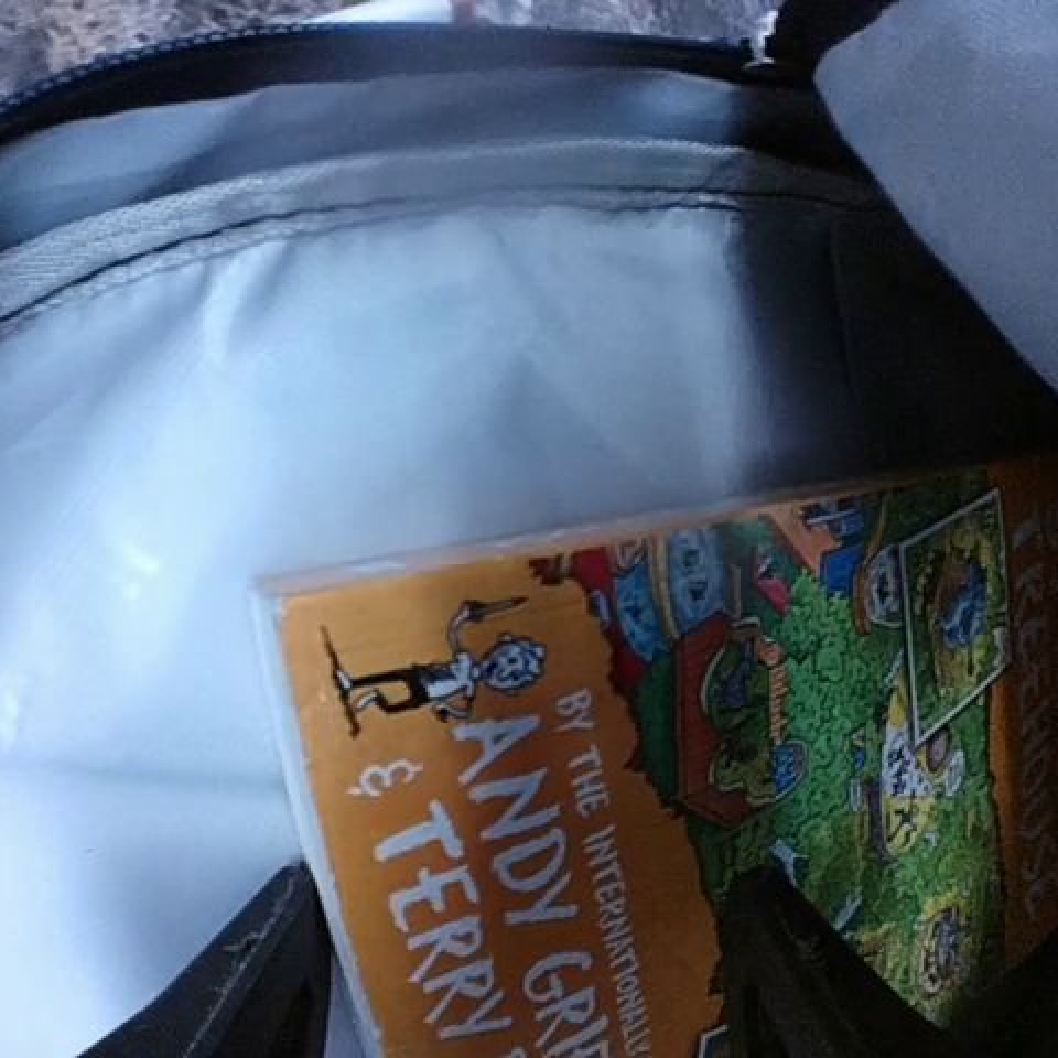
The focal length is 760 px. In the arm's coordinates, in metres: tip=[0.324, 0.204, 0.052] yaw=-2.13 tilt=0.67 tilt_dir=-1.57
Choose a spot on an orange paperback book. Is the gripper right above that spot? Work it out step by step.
Orange paperback book: at (558, 737)
Going straight down, the gripper lands at: (528, 912)
Error right in the image ≈ 0.002 m
Error up in the image ≈ 0.027 m
Image right, in the arm's axes = (cos(yaw), sin(yaw)) = (cos(-2.13), sin(-2.13)) = (-0.531, -0.848)
Image up, in the arm's axes = (-sin(yaw), cos(yaw)) = (0.848, -0.531)
Move = error right × image right + error up × image up = 0.002 × (-0.531, -0.848) + 0.027 × (0.848, -0.531) = (0.022, -0.016) m
Target = tip + move = (0.324, 0.204) + (0.022, -0.016) = (0.346, 0.188) m
Length of the move = √(0.022² + (-0.016)²) = 0.027 m
Lined up (within 0.02 m)? 0.027 ≥ 0.02, so no
